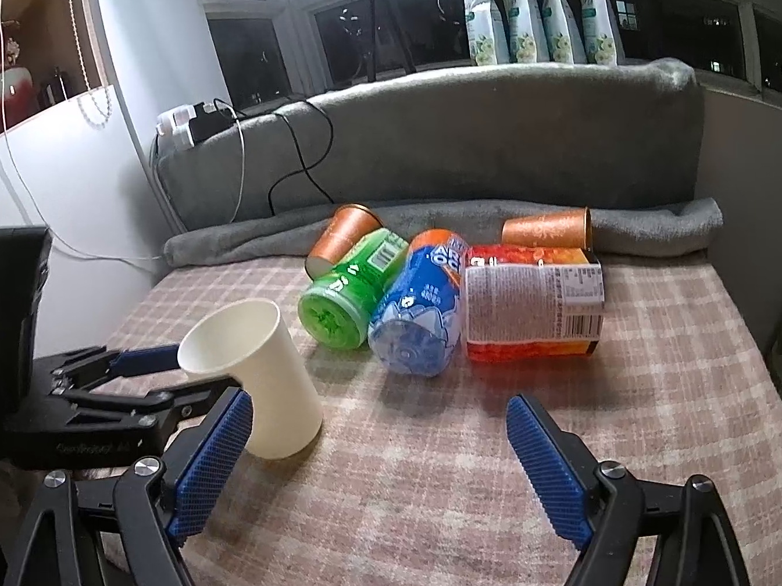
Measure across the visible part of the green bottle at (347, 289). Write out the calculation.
Actual size ≈ 12.6 cm
Edge pixels: (321, 343), (378, 229)
Size in pixels = √((378 − 321)² + (343 − 229)²) = 127 px
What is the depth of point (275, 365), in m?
0.205
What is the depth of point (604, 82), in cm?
27.4
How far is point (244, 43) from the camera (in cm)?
85.1
